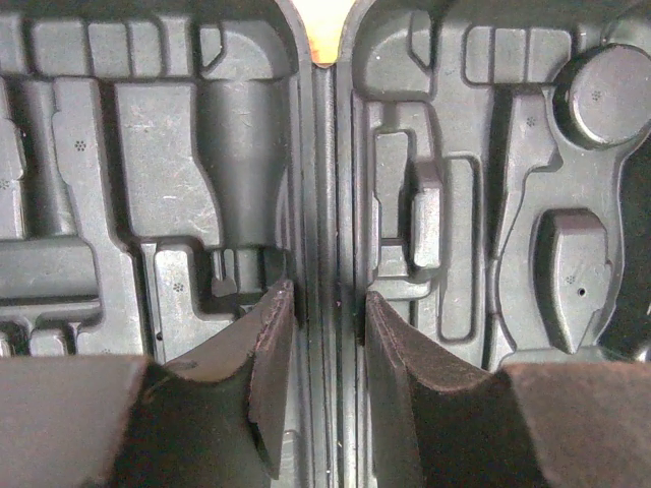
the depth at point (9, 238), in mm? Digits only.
138
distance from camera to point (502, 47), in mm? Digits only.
147
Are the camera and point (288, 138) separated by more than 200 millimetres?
No
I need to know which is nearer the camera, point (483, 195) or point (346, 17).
point (346, 17)
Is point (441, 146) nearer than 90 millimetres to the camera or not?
No
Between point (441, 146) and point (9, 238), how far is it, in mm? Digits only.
159
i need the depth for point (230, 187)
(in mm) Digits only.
145
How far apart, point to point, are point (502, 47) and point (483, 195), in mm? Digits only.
55
